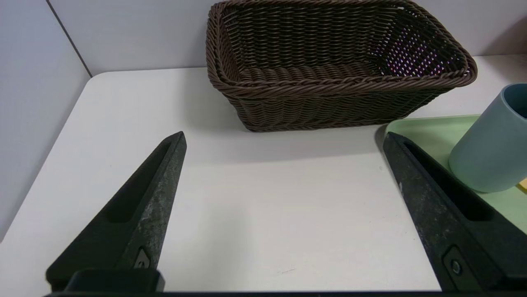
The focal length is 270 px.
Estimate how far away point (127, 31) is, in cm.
39.2
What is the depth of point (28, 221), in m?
0.273
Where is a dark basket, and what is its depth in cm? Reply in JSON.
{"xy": [329, 82], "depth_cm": 26.4}
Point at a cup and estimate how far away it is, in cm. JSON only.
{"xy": [492, 144], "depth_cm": 25.4}
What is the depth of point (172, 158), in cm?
10.1
